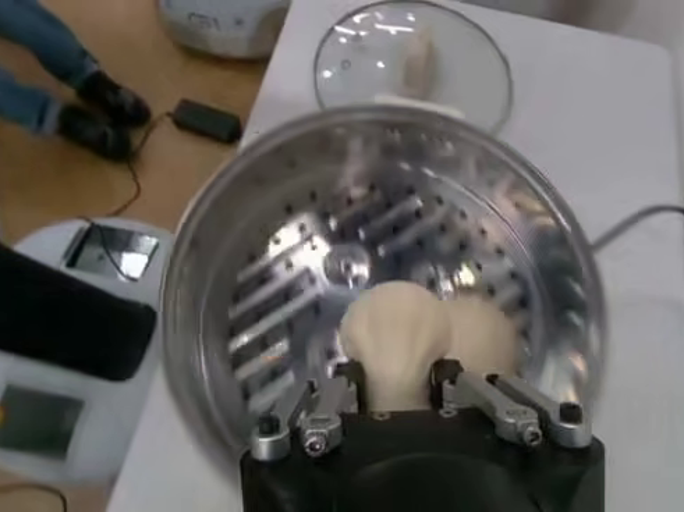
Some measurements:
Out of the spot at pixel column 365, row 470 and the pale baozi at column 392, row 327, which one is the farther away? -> The pale baozi at column 392, row 327, it's more distant.
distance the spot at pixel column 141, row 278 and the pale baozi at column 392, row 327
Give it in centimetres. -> It's about 99.2 centimeters.
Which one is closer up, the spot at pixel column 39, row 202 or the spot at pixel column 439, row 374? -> The spot at pixel column 439, row 374 is nearer the lens.
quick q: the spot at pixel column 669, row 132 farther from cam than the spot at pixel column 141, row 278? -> no
